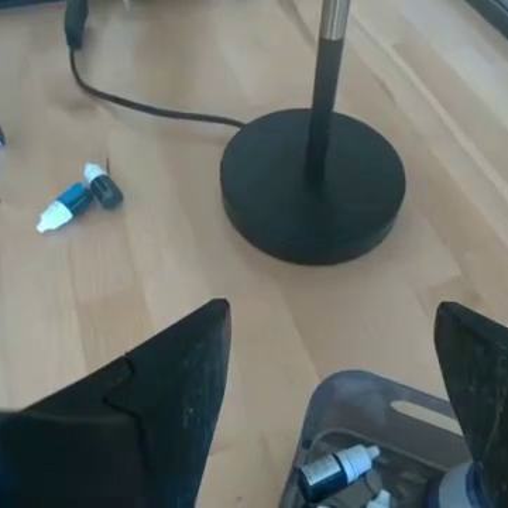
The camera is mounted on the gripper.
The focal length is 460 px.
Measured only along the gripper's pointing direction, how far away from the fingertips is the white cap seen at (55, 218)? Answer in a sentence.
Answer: The forward offset of the white cap seen at (55, 218) from the gripper's fingertips along the gripper's axis is 9.4 inches.
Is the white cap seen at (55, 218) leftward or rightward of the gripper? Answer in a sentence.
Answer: The white cap seen at (55, 218) is positioned to the gripper's left.
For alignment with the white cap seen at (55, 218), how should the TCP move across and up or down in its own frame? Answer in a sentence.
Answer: Aligning the claw with the white cap seen at (55, 218) in the end effector's frame takes 7.5 inches to the left and 1.7 inches down.
